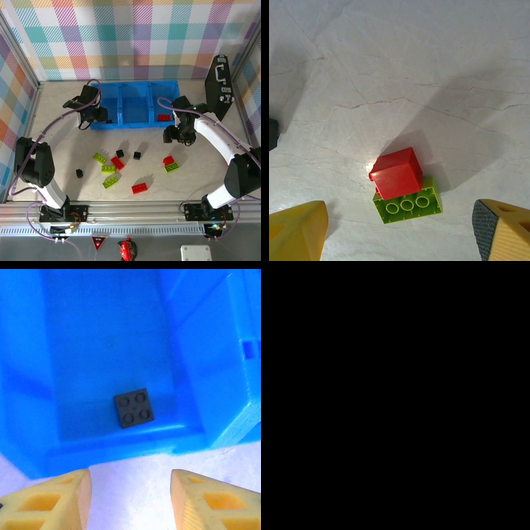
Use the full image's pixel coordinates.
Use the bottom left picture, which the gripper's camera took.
Operator: Is the black brick at (133, 407) positioned less than 7.8 inches from the arm's fingertips?
1: Yes
2: No
Robot: 1
